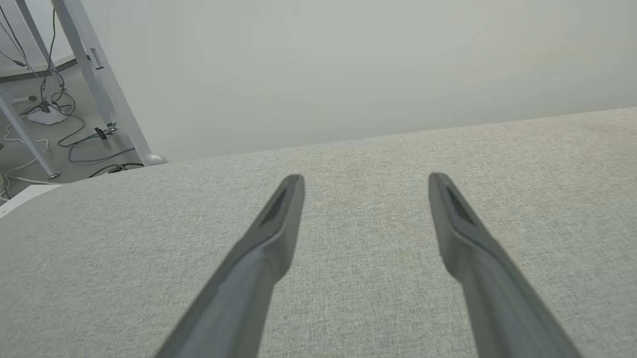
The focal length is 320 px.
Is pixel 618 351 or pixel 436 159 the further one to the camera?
pixel 436 159

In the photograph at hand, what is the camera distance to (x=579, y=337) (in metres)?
0.15

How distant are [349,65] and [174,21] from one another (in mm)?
288

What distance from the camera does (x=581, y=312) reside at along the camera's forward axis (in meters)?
0.16

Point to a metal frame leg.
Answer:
[80,51]

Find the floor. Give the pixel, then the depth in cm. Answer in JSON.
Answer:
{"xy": [71, 128], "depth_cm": 153.9}

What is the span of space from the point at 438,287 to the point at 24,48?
109.71 inches

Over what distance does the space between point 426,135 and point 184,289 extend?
292mm

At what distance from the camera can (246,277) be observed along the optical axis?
0.232ft

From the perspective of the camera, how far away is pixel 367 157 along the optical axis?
0.33 m

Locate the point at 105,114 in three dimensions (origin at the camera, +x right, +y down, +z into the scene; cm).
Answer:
(-91.2, -28.2, 141.7)

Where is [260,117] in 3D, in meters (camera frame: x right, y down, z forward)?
(-0.108, -0.117, 0.604)

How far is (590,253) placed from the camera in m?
0.19

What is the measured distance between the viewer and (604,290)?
16.8 centimetres

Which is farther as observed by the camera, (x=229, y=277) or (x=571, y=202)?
(x=571, y=202)

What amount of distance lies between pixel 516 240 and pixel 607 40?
0.54 meters

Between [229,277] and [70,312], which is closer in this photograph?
[229,277]

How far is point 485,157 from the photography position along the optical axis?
0.973 feet

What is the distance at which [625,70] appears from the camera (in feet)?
1.66
